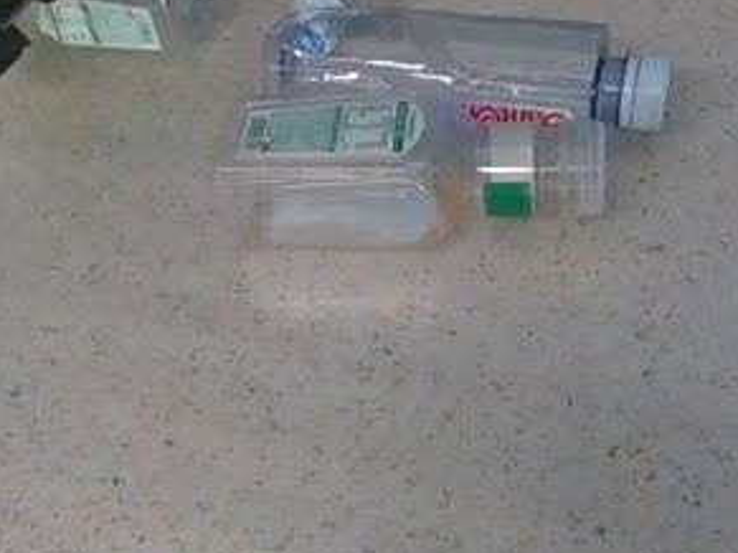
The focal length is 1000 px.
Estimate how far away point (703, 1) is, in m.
0.493
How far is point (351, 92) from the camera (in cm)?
44.7
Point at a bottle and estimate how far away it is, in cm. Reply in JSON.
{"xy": [333, 171], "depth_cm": 40.9}
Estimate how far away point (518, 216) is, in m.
0.416
